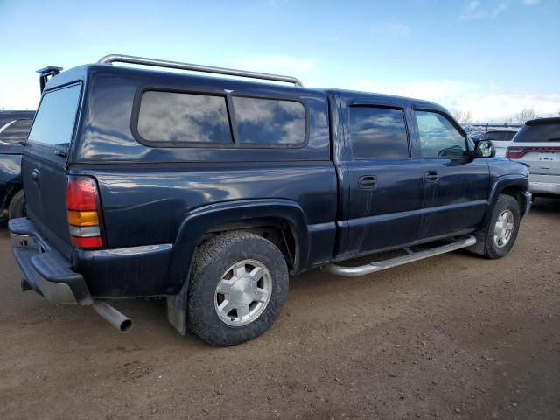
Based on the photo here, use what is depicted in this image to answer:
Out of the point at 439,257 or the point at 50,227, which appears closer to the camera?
the point at 50,227

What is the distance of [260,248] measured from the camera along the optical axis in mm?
2934

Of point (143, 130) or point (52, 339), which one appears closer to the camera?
point (143, 130)

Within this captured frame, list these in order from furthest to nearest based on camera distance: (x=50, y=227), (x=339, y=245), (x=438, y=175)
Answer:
1. (x=438, y=175)
2. (x=339, y=245)
3. (x=50, y=227)

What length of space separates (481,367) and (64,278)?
272cm

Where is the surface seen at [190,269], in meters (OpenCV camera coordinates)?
(-0.59, 0.39, 2.68)

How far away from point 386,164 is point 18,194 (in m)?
4.88

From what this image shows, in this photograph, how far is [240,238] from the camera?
285 cm

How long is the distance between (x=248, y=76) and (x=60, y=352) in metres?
2.44

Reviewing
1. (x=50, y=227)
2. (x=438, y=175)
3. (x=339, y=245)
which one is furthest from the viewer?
(x=438, y=175)

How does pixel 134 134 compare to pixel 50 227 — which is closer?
pixel 134 134

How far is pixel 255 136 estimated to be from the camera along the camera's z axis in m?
2.93

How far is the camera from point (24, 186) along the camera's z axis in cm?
353

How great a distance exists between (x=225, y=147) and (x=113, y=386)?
166 cm

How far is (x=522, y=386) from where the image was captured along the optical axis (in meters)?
2.58

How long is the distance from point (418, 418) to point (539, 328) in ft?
5.67

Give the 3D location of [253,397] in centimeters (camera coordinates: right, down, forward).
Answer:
(-16, 112, 244)

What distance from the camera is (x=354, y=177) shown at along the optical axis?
333 cm

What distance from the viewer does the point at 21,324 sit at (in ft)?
10.7

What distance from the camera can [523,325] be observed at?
3387 mm

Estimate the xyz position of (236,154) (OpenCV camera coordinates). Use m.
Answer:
(-0.30, -0.38, 2.80)

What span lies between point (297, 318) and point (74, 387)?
5.53 feet

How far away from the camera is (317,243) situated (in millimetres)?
3238
